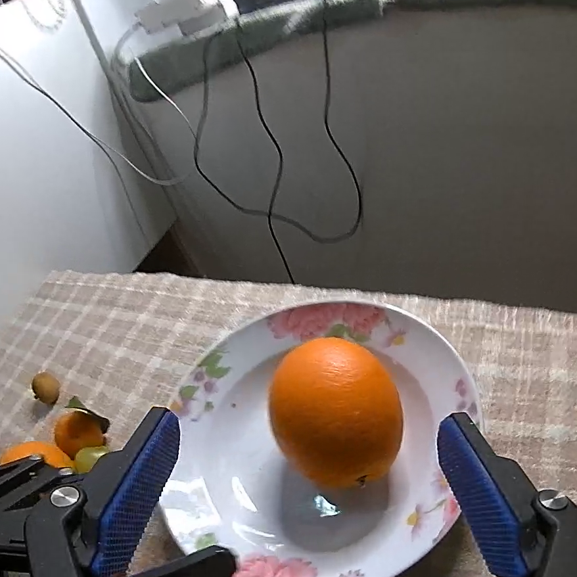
the big orange seen at (336,417) width, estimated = 5.9 centimetres.
